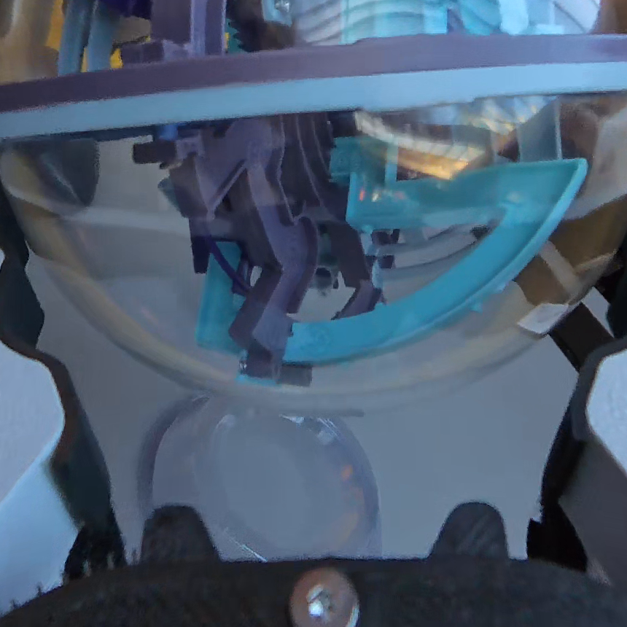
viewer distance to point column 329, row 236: 91 millimetres
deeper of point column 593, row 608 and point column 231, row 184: point column 231, row 184
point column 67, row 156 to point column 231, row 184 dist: 28 millimetres
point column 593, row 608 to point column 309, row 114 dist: 63 millimetres
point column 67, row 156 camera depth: 91 millimetres
